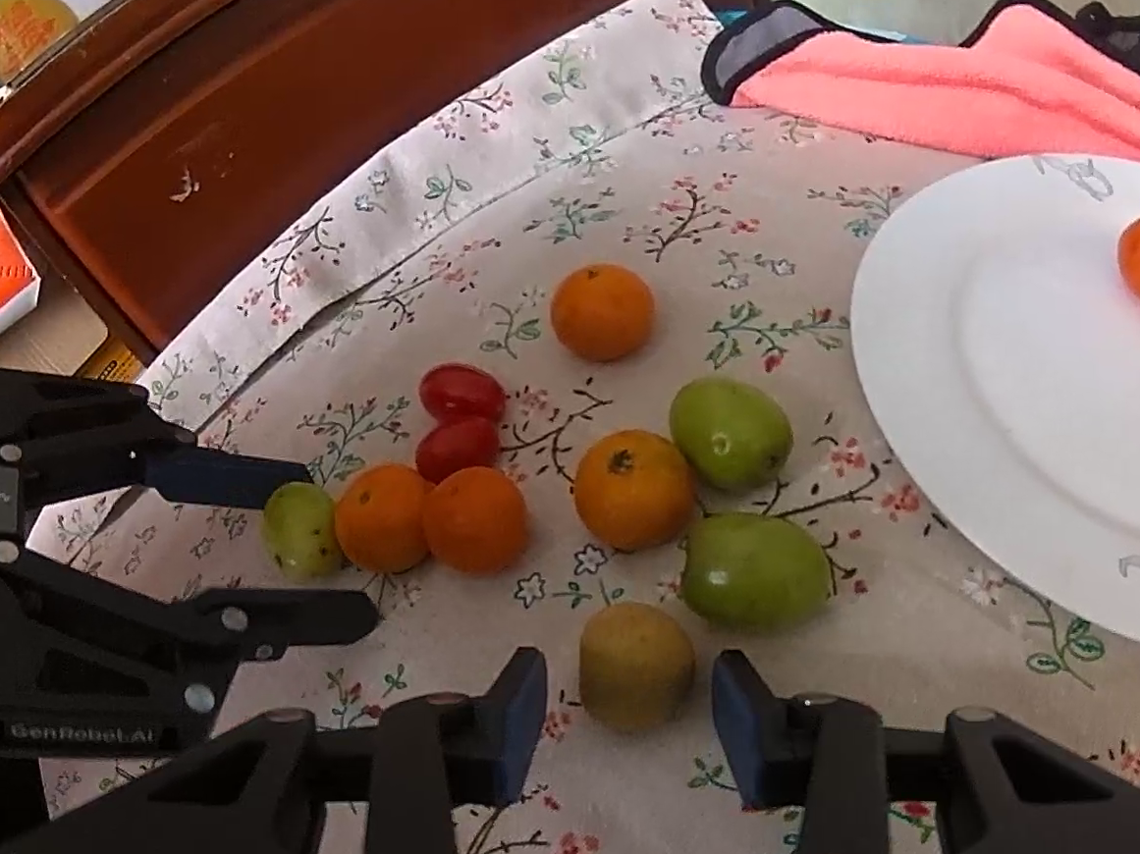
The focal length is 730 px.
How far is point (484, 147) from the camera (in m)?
0.328
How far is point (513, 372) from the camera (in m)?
0.247
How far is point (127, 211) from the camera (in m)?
0.266
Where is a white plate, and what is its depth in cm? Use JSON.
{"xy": [1057, 412], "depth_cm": 18.0}
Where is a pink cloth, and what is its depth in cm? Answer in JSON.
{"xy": [1029, 88], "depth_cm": 23.7}
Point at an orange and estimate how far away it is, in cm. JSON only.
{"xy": [604, 310], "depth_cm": 22.4}
